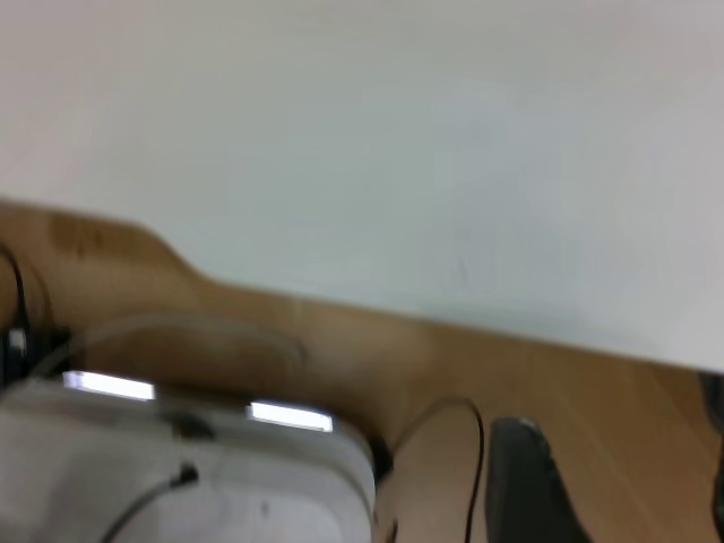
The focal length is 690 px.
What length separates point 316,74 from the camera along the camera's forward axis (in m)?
0.406

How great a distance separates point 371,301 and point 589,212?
0.450 ft

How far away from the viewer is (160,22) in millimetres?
407

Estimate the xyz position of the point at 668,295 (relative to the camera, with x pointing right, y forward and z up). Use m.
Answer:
(0.181, 0.402, -0.010)

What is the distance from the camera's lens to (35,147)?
412 mm

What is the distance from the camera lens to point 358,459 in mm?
411

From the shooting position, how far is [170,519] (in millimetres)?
402

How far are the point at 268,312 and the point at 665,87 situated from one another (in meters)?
0.267

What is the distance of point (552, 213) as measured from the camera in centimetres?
40.4

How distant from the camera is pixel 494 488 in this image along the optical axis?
10.0 cm

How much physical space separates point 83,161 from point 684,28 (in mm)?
358

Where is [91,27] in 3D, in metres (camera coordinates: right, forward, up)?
(-0.156, 0.408, 0.147)

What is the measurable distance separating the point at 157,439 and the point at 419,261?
185 mm

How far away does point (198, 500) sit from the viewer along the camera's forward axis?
0.402m

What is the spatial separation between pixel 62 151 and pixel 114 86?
4.9 cm

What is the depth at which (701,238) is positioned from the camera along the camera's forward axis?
1.316 ft

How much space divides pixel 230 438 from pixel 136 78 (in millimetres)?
219

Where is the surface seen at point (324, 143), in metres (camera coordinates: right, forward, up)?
(-0.019, 0.407, 0.080)
